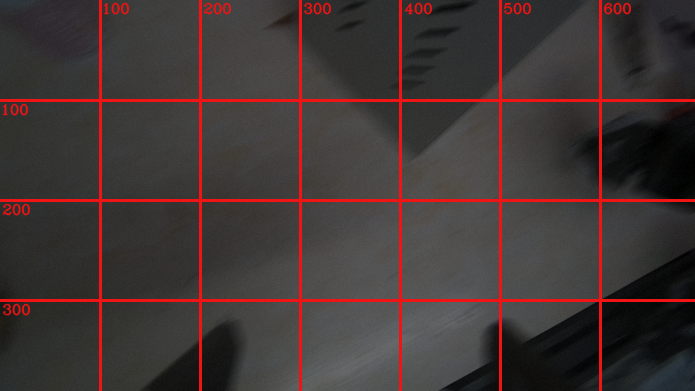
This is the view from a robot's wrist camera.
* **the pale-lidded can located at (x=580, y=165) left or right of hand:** right
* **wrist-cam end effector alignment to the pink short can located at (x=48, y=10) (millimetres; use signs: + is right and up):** [-275, +116]
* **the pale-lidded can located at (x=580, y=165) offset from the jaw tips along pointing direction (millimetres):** 277
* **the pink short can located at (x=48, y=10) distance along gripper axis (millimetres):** 219
